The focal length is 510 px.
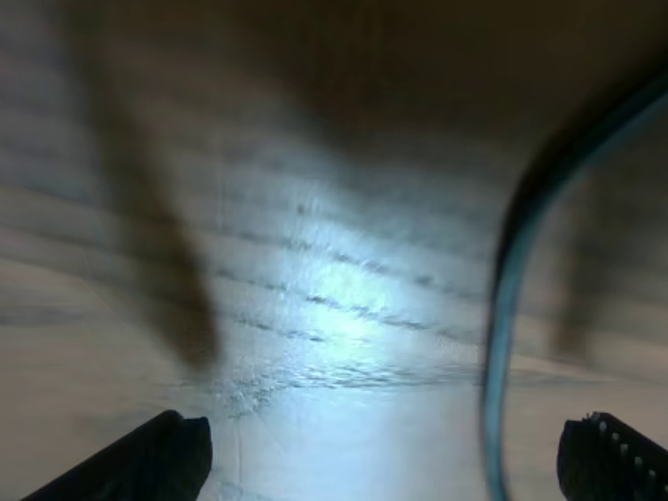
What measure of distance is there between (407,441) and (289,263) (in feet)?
0.175

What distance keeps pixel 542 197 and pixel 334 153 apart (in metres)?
0.034

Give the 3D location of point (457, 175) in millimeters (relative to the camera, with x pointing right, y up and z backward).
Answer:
(19, 12, -79)

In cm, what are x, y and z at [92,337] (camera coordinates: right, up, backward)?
(-4.4, -1.6, -9.9)

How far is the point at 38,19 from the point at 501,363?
9.3cm

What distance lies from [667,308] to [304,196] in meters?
0.072

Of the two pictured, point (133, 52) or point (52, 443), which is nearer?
point (133, 52)

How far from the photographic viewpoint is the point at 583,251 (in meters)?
0.086

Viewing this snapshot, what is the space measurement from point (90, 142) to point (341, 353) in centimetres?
5.5

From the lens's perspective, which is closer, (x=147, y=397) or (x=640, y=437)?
(x=640, y=437)

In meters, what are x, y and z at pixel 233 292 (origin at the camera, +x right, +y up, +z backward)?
(-0.017, -0.007, -0.092)

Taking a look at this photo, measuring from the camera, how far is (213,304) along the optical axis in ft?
0.308

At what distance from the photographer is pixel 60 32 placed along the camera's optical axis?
71 millimetres

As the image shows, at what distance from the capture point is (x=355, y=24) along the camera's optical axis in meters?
0.068

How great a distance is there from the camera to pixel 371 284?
91mm

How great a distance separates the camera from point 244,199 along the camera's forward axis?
8.2cm

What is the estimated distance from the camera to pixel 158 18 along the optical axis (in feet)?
0.227

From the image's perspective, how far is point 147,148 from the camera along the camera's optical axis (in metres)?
0.079

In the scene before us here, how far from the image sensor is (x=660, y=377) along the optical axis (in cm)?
10.1

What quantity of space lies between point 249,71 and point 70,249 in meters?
0.043

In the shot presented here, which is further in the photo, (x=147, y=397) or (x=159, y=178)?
(x=147, y=397)
